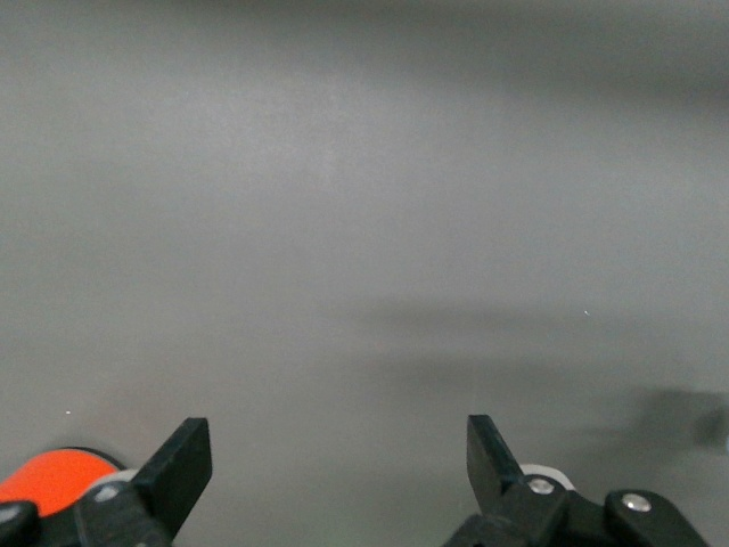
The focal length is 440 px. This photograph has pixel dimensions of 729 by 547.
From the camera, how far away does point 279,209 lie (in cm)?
55.7

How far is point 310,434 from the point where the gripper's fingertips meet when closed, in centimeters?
47.7

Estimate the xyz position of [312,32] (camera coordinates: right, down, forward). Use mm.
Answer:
(-66, -292, 521)

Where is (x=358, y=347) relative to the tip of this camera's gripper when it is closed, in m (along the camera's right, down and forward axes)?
(-0.003, 0.029, 0.423)

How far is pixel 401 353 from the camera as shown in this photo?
1.928 ft

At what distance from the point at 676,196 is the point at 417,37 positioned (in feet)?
1.236

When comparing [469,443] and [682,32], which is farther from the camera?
[682,32]

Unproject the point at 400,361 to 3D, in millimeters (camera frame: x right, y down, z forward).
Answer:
(43, 111, 590)

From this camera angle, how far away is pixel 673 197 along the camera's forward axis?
1.801 ft

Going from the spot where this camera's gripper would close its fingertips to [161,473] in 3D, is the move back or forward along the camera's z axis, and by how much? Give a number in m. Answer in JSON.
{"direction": "back", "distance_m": 0.048}

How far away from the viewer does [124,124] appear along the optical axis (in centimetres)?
54.2

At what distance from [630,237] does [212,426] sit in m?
0.610

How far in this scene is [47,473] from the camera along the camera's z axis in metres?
0.560

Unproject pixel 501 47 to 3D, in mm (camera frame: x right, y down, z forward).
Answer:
(159, -275, 521)

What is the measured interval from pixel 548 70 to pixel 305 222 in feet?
1.138

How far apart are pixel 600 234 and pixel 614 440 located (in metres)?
0.288

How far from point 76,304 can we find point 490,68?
60.9 cm

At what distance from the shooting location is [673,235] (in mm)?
557

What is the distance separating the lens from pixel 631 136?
53.7 centimetres

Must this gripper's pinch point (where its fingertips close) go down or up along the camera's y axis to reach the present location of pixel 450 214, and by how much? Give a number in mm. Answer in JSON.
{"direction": "up", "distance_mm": 142}

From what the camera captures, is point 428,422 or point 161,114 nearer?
point 161,114

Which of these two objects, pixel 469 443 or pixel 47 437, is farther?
pixel 47 437

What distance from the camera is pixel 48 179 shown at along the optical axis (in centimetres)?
55.5

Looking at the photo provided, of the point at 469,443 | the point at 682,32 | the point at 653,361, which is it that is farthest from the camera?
the point at 653,361

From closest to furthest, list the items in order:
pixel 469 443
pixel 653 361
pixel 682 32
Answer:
pixel 469 443 → pixel 682 32 → pixel 653 361

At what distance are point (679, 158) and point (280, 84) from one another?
1.634 ft

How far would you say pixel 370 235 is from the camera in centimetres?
56.2
